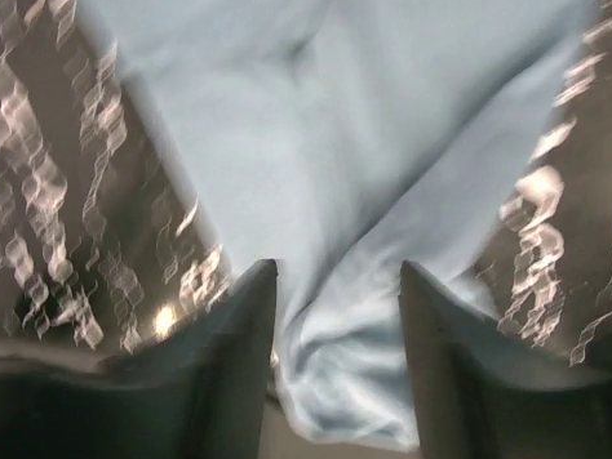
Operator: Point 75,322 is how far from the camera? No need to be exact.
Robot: 42 centimeters
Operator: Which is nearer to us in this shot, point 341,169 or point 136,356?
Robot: Point 136,356
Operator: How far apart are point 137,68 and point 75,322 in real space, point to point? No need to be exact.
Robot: 23 centimeters
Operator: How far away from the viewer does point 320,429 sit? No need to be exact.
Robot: 40 centimeters
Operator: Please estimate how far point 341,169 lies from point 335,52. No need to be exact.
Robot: 7 centimeters
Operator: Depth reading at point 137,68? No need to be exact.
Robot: 30 centimeters
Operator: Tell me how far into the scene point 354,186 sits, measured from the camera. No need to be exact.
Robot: 30 centimeters
